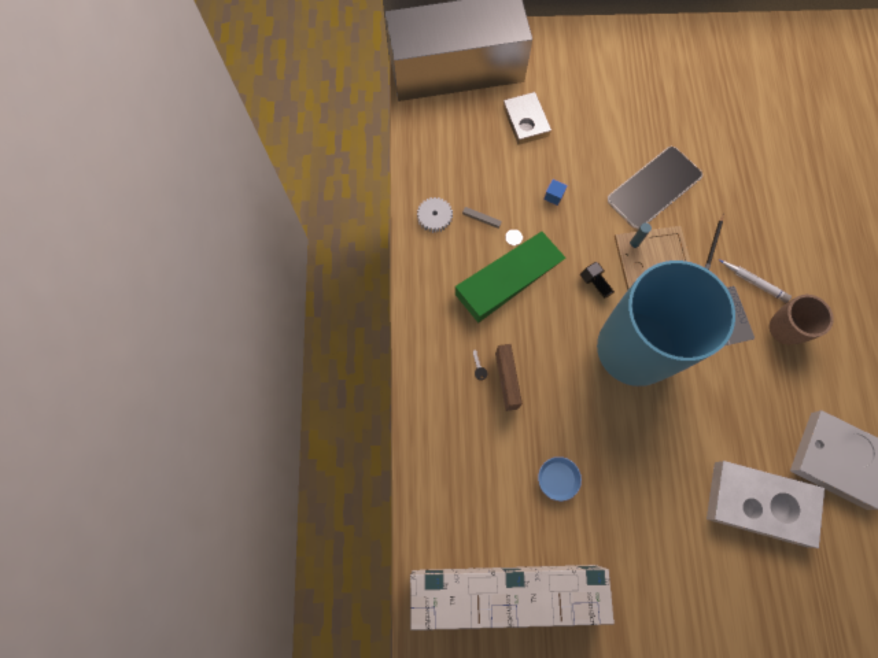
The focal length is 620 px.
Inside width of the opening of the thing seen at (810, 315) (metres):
0.054
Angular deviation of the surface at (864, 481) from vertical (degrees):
90
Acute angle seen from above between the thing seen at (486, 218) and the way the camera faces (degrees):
66
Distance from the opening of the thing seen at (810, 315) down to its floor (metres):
0.061
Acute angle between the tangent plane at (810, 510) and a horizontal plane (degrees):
0
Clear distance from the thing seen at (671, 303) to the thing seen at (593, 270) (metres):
0.026
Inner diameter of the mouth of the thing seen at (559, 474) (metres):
0.056
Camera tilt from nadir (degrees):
17
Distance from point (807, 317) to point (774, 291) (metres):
0.058
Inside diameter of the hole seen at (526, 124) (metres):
0.026
